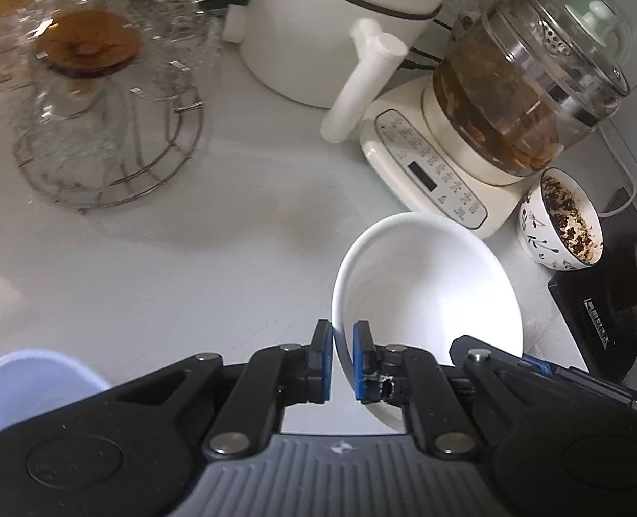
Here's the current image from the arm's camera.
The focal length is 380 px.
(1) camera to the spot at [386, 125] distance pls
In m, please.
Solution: Approximately 0.332 m
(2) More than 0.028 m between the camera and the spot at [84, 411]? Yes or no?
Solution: Yes
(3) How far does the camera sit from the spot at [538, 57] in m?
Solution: Approximately 0.238 m
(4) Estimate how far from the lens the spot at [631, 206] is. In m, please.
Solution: Approximately 0.555 m
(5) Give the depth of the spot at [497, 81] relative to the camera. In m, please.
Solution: Approximately 0.275 m
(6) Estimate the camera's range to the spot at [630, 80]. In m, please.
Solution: Approximately 0.541 m
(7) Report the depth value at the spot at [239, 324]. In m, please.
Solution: Approximately 0.260 m
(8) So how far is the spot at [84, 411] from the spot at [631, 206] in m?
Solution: Approximately 0.826 m
